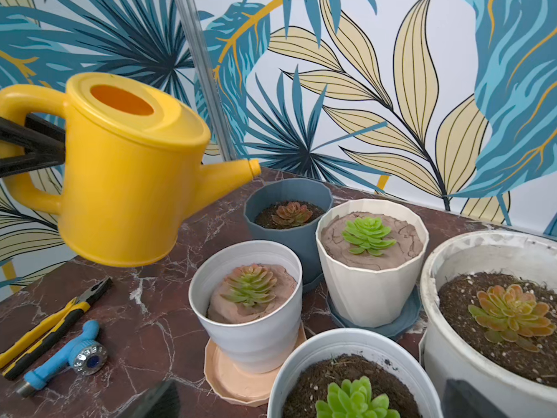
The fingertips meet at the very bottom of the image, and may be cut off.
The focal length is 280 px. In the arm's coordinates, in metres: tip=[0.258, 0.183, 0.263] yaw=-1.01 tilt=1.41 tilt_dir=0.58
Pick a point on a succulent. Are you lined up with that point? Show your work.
Succulent: at (250, 284)
Spot straight below the gripper: below the picture
Gap right in the picture ≈ -0.083 m
Gap up in the picture ≈ 0.184 m
Picture right, in the arm's axes = (cos(yaw), sin(yaw)) = (cos(-1.01), sin(-1.01)) = (0.532, -0.847)
Picture up, in the arm's axes = (-sin(yaw), cos(yaw)) = (0.847, 0.532)
Move = gap right × picture right + gap up × picture up = -0.083 × (0.532, -0.847) + 0.184 × (0.847, 0.532) = (0.112, 0.168) m
New position = tip + move = (0.258, 0.183) + (0.112, 0.168) = (0.370, 0.351) m
Distance to move = √(0.112² + 0.168²) = 0.202 m
Lined up (within 0.02 m)? 0.202 ≥ 0.02, so no
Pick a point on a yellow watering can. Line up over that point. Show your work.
Yellow watering can: at (123, 173)
Spot straight below the gripper: below the picture
Gap right in the picture ≈ -0.131 m
Gap up in the picture ≈ 0.136 m
Picture right, in the arm's axes = (cos(yaw), sin(yaw)) = (cos(-1.01), sin(-1.01)) = (0.532, -0.847)
Picture up, in the arm's axes = (-sin(yaw), cos(yaw)) = (0.847, 0.532)
Move = gap right × picture right + gap up × picture up = -0.131 × (0.532, -0.847) + 0.136 × (0.847, 0.532) = (0.045, 0.183) m
New position = tip + move = (0.258, 0.183) + (0.045, 0.183) = (0.303, 0.366) m
Distance to move = √(0.045² + 0.183²) = 0.188 m
Lined up before moving (within 0.02 m)? 0.188 ≥ 0.02, so no
